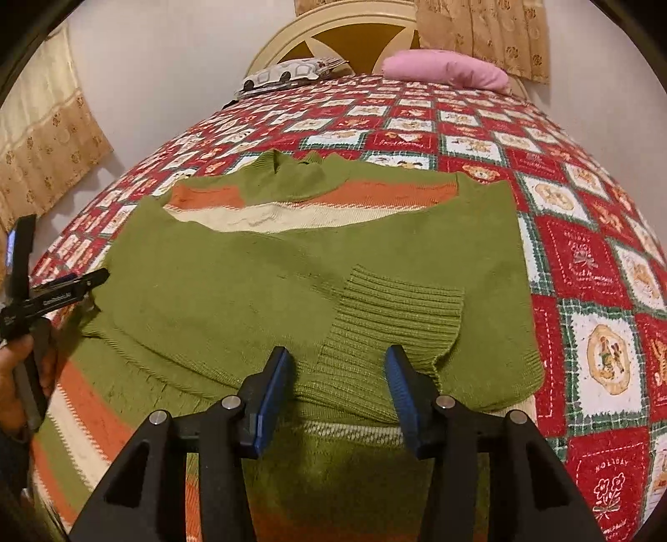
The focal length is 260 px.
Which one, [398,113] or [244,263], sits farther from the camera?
[398,113]

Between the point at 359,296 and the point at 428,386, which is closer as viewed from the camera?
the point at 428,386

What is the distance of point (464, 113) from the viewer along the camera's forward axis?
1.313ft

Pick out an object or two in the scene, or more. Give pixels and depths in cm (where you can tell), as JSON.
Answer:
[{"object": "patterned pillow", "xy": [292, 73], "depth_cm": 96.0}, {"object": "cream headboard", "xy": [345, 37]}, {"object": "pink pillow", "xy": [445, 69]}, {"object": "small green knit sweater", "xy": [257, 284], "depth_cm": 14.7}]

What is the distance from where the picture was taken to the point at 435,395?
7.7 cm

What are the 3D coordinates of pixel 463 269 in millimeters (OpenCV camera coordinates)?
(72, -10, 131)

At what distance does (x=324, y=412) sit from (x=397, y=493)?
1.85 inches

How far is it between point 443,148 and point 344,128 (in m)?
0.18

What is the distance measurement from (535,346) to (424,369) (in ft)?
0.19

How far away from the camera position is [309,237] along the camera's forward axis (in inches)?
6.61

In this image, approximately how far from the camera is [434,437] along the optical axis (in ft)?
0.20

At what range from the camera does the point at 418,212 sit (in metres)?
0.17

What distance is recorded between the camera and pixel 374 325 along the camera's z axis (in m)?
0.12

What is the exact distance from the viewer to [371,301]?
0.414 feet

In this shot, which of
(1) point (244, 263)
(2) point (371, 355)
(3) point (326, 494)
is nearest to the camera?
(3) point (326, 494)

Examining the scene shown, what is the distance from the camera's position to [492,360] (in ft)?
0.31

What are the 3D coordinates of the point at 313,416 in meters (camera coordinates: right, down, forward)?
(-0.009, 0.055, 0.099)

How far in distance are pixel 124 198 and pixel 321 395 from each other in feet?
1.94
